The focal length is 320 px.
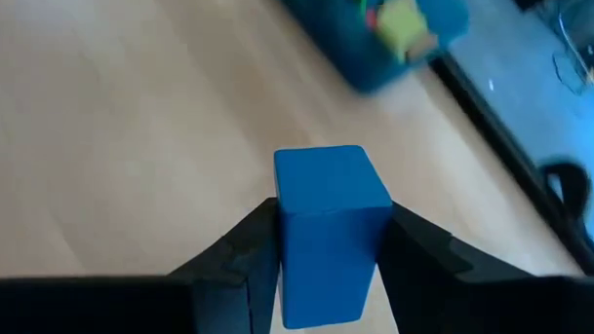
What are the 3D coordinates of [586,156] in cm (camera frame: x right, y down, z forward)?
(184.3, -6.8, 198.7)

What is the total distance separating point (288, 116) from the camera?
11.18 inches

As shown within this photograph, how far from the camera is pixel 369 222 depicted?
0.088m

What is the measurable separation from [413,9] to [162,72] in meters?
0.208

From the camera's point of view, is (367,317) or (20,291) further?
(367,317)

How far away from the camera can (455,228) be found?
0.309 metres

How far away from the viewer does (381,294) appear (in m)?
0.262

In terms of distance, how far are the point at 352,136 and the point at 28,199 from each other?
0.822ft

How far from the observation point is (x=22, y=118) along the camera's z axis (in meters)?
0.212

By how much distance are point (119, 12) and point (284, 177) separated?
25.7cm

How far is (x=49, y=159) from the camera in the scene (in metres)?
0.209

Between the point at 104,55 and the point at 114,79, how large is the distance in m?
0.023

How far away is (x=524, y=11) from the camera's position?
7.468 feet

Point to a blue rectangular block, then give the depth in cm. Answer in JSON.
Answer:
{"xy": [328, 218], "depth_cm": 8.5}

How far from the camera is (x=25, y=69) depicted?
222 mm

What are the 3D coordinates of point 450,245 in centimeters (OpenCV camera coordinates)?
(3.4, 1.8, 7.1)

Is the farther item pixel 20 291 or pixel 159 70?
pixel 159 70

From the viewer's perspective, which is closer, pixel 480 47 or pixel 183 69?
pixel 183 69
